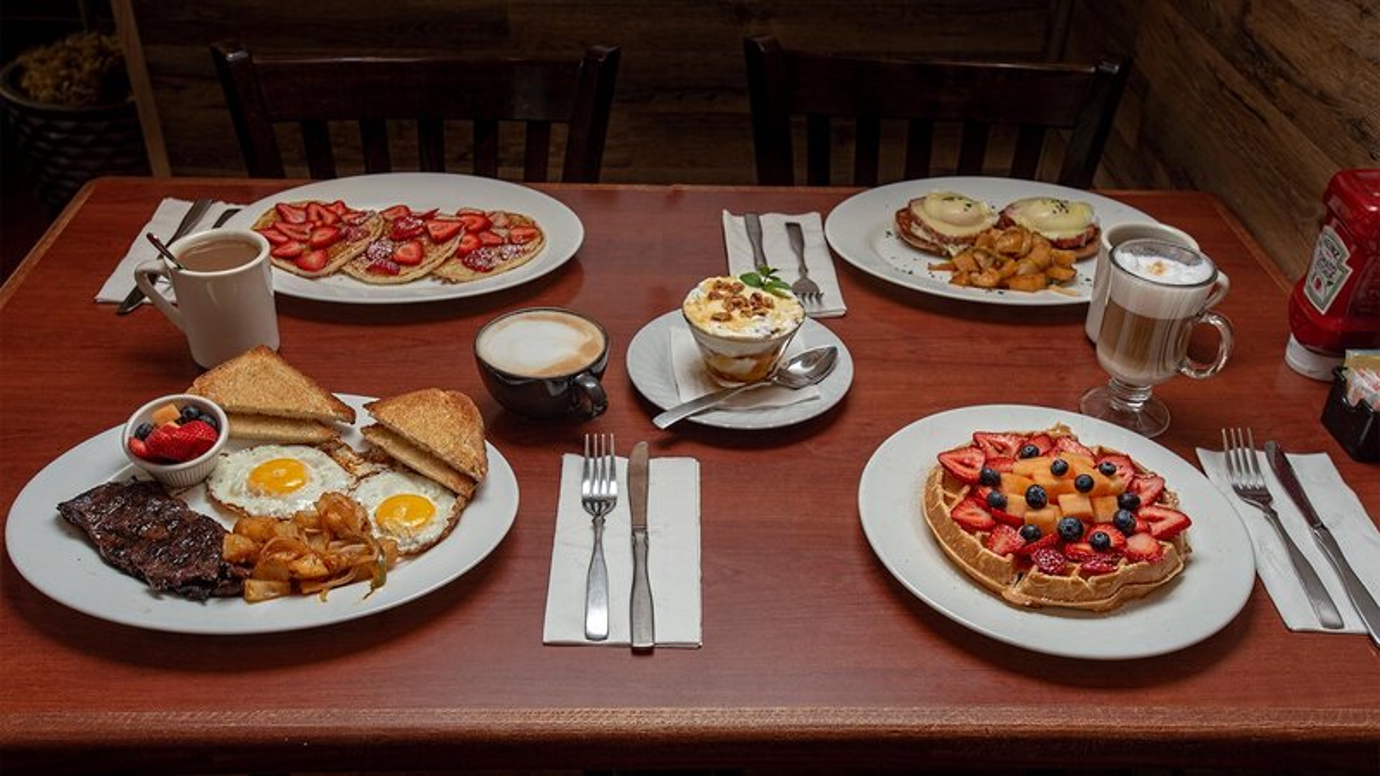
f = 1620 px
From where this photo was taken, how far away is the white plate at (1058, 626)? About 1010 mm.
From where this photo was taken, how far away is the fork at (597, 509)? About 1100 mm.
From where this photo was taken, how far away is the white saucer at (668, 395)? About 1216 mm.
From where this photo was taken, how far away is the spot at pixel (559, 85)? About 1629 mm.
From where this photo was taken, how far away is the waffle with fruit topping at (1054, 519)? About 1057 mm.
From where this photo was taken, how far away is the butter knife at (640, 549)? About 1064 mm.
